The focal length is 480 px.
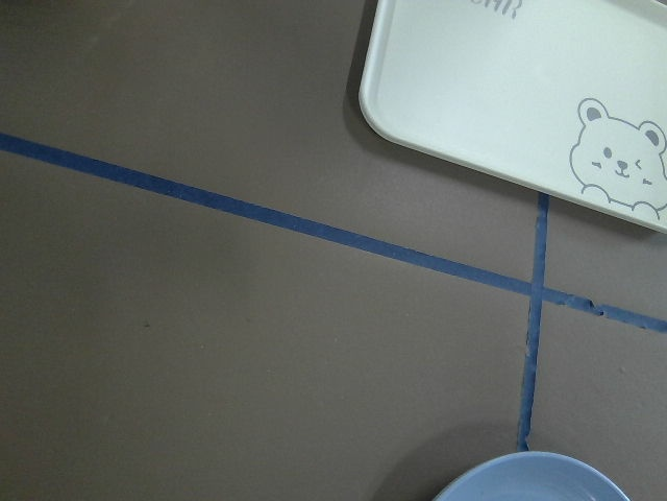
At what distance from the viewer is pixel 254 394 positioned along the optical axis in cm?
28.6

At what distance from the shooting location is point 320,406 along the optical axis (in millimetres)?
295

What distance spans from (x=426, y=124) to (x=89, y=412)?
0.283 metres

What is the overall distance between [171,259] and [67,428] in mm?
105

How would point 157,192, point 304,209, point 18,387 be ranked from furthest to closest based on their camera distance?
point 304,209 > point 157,192 > point 18,387

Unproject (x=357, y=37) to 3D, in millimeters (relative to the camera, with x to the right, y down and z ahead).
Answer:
(18, -158, 354)

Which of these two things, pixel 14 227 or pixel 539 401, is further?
pixel 539 401

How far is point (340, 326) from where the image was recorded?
30.8cm

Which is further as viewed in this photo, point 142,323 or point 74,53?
point 74,53

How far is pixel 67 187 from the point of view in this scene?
280mm

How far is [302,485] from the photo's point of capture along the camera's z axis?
0.283 m

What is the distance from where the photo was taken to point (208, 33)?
323 millimetres

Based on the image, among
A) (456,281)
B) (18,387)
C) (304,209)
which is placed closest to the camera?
(18,387)

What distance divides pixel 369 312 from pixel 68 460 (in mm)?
188

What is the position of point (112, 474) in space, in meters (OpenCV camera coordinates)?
(-0.118, 0.118, 0.258)

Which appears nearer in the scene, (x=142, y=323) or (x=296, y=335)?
(x=142, y=323)

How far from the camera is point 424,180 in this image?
34.6 centimetres

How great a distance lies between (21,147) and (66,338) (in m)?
0.113

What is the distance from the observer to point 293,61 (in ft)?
1.103

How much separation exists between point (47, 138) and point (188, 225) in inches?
3.72

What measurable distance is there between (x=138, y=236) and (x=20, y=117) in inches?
3.80

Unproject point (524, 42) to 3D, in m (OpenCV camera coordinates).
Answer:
(0.156, -0.172, 0.395)

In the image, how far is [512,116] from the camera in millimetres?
375
